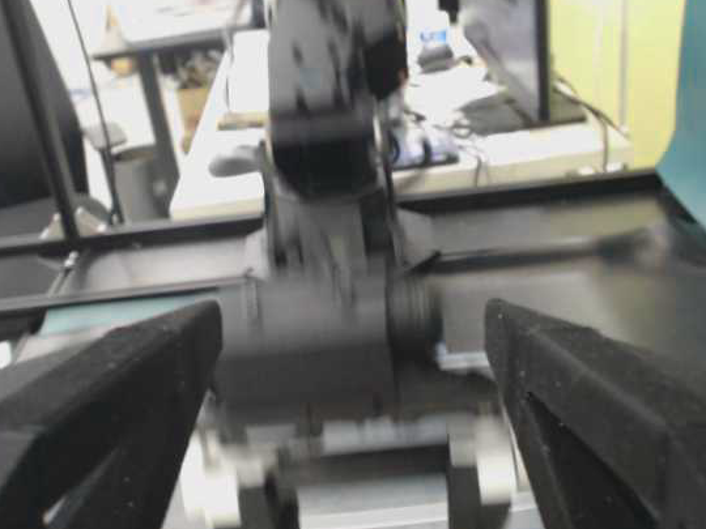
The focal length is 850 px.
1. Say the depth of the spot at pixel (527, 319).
5.3 inches
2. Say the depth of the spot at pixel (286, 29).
14.1 inches
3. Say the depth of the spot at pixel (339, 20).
14.2 inches
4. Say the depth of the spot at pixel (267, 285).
11.6 inches
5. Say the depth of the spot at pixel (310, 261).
14.3 inches
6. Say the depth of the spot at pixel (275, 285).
11.5 inches
